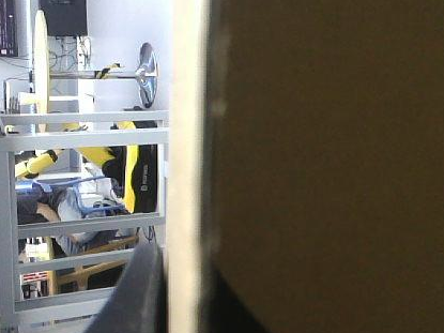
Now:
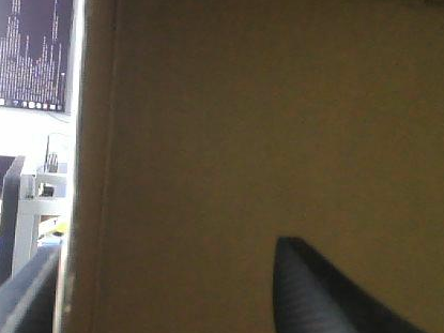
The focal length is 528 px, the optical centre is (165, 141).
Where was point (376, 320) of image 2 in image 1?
on the gripper
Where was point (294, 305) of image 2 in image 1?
on the gripper
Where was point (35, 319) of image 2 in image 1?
on the gripper
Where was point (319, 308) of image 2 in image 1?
on the gripper
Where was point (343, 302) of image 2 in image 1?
on the gripper
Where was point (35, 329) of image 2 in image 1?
on the gripper
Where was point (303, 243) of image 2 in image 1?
on the gripper
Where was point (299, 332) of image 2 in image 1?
on the gripper
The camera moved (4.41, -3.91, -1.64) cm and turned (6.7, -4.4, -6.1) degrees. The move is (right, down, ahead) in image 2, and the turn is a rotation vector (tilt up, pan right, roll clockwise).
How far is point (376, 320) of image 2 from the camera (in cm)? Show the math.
In image 1: it moves with the camera, so can't triangulate
Estimated depth ~ 8.2 cm
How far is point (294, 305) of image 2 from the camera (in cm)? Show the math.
In image 1: it moves with the camera, so can't triangulate
Estimated depth ~ 10.2 cm
